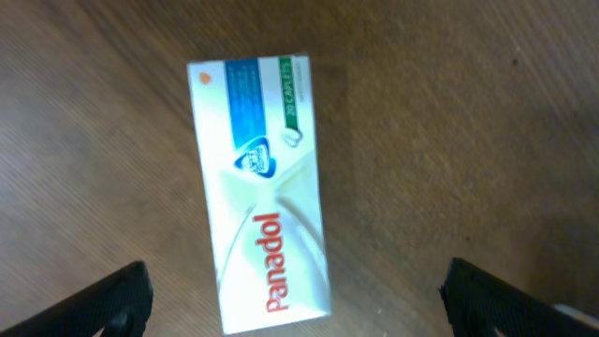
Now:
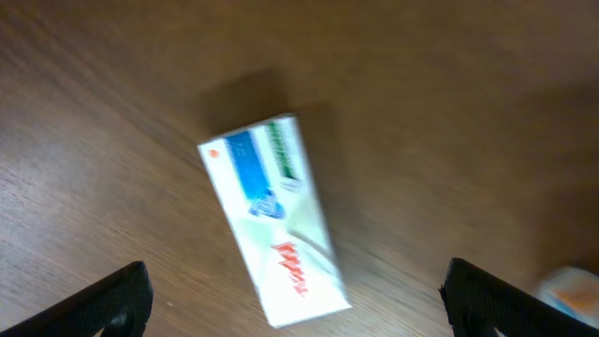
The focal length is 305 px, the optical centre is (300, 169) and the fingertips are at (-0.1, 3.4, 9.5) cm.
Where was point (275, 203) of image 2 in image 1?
[268, 158]
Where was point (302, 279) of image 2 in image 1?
[280, 266]
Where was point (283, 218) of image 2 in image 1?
[275, 179]
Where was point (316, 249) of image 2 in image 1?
[306, 228]
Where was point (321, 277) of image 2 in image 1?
[305, 267]
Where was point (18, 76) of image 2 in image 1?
out of view
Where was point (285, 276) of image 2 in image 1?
[261, 260]
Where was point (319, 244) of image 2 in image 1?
[311, 222]
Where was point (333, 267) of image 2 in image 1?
[321, 255]
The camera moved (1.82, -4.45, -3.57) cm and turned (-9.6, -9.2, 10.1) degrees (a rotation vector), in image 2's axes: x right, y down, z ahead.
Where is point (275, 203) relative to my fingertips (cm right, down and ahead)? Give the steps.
Match in image 1: (268, 158)
Lens distortion: small
With the camera's turn undone = (268, 158) rotated by (9.6, 9.2, -10.1) degrees = (311, 108)
Disparity in y = 108 − 203 = -95 px
Pixels from centre = 108 − 169 = -61 px
Depth = (focal length × move down − pixels from centre × move ahead) ÷ disparity = (305 × (-4.45) − (-61) × (-3.57)) ÷ (-95) = (-1357.25 − 217.77) ÷ (-95) = -1575.02 ÷ (-95) = 16.6 cm
Right of the camera = (x − centre x) × depth ÷ focal length = (275 − 300) × 16.6 ÷ 305 = -1.4 cm
Down from the camera = (y − centre y) × depth ÷ focal length = (203 − 169) × 16.6 ÷ 305 = 1.9 cm
Offset = (right, down, depth) − fingertips = (-1.4, 1.9, 16.6) − (-0.1, 3.4, 9.5) = (-1.3, -1.5, 7.1) cm
Between the fingers? no
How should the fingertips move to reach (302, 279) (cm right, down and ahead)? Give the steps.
Match in image 1: (280, 266)
Lens distortion: small
With the camera's turn undone = (280, 266) rotated by (9.6, 9.2, -10.1) degrees = (341, 210)
Disparity in y = 210 − 279 = -69 px
Pixels from centre = 210 − 169 = 41 px
Depth = (focal length × move down − pixels from centre × move ahead) ÷ disparity = (305 × (-4.45) − 41 × (-3.57)) ÷ (-69) = (-1357.25 − (-146.37)) ÷ (-69) = -1210.88 ÷ (-69) = 17.5 cm
Right of the camera = (x − centre x) × depth ÷ focal length = (302 − 300) × 17.5 ÷ 305 = 0.1 cm
Down from the camera = (y − centre y) × depth ÷ focal length = (279 − 169) × 17.5 ÷ 305 = 6.3 cm
Offset = (right, down, depth) − fingertips = (0.1, 6.3, 17.5) − (-0.1, 3.4, 9.5) = (0.2, 2.9, 8.0) cm
Between the fingers? no
